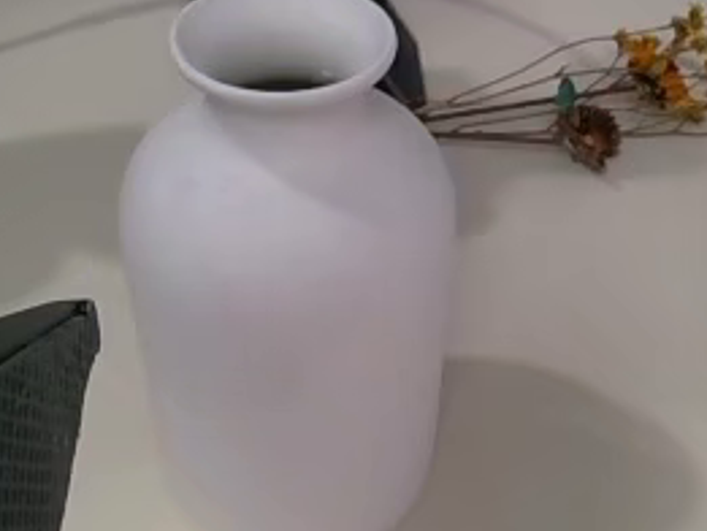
estimated depth of point [199, 445] (metres):
0.241
foreground pick, point [689, 358] vs point [12, 331]:
point [12, 331]
camera range to point [562, 353] (metres):
0.321
point [329, 256] distance from viewpoint (metres):
0.205
point [697, 272] depth value (metres):
0.346
point [545, 353] depth (from camera) (metres):
0.321
3D distance between point [697, 272] and point [12, 331] (metres):
0.293
